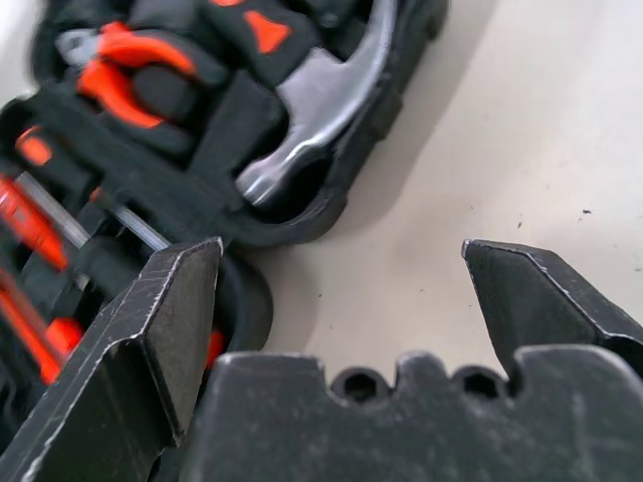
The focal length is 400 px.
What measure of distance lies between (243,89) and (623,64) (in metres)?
0.135

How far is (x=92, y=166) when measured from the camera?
191 mm

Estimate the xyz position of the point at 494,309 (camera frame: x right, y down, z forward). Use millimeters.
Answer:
(40, 17, 91)

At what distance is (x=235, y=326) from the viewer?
0.489 ft

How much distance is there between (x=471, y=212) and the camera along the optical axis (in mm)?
148

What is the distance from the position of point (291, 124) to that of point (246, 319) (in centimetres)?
7.5

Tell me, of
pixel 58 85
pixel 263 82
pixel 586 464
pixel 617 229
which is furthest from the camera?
pixel 58 85

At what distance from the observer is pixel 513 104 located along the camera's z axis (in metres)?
0.147

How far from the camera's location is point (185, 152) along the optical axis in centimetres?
16.6

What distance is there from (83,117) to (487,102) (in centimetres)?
18.5

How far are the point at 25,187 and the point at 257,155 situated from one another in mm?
144

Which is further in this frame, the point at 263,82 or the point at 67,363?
the point at 263,82

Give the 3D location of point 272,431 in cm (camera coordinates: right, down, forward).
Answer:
(-0.5, 1.9, 4.0)

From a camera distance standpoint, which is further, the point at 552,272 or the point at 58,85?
the point at 58,85

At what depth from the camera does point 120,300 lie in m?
0.066

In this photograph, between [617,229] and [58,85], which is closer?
[617,229]

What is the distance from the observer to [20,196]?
8.26 inches

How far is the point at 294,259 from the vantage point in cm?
17.4

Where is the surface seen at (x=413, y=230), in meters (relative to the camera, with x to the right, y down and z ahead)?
(0.036, -0.003, 0.154)

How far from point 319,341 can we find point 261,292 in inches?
1.22

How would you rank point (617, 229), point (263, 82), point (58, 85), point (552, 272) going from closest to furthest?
1. point (552, 272)
2. point (617, 229)
3. point (263, 82)
4. point (58, 85)

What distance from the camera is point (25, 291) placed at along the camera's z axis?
0.200m

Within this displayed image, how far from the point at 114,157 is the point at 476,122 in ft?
0.516
